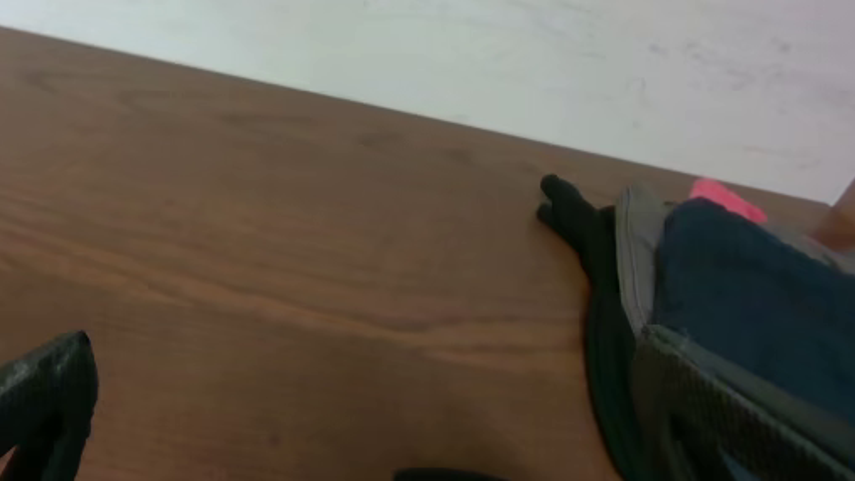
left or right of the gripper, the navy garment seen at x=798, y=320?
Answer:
Looks like right.
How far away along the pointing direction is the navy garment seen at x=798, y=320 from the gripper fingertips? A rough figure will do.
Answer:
Estimated 195 mm.
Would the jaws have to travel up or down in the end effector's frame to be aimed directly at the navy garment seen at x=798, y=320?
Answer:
You'd move down.
